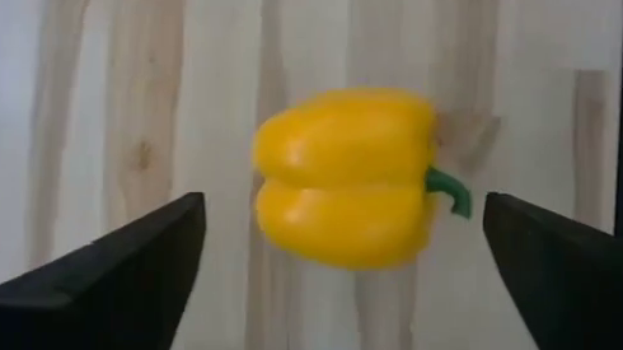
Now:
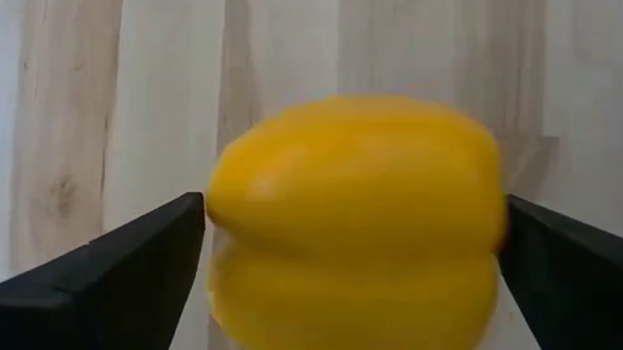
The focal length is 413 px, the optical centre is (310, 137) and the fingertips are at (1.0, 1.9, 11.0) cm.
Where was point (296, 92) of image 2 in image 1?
[314, 81]
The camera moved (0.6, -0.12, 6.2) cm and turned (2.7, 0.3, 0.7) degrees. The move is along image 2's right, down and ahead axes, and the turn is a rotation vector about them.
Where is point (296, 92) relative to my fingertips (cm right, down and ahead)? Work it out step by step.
Match in image 1: (314, 81)
Lens distortion: small
With the camera's turn undone = (314, 81) rotated by (-2.7, -0.3, -0.7) degrees = (311, 101)
Parallax in x = 311 - 296 = 15 px
Pixels from centre = 311 - 310 = 1 px
Depth = (focal length * move right - pixels from centre * move ahead) / parallax = (413 * 0.6 - 1 * 6.2) / 15 = (247.8 - 6.2) / 15 = 241.6 / 15 = 16.1 cm
Right of the camera = (x - centre x) * depth / focal length = (296 - 310) * 16.1 / 413 = -0.5 cm
Down from the camera = (y - centre y) * depth / focal length = (92 - 137) * 16.1 / 413 = -1.8 cm
Offset = (right, down, depth) - fingertips = (-0.5, -1.8, 16.1) - (1.0, 1.9, 11.0) = (-1.5, -3.7, 5.1) cm
Is that point where the fingertips would close? no
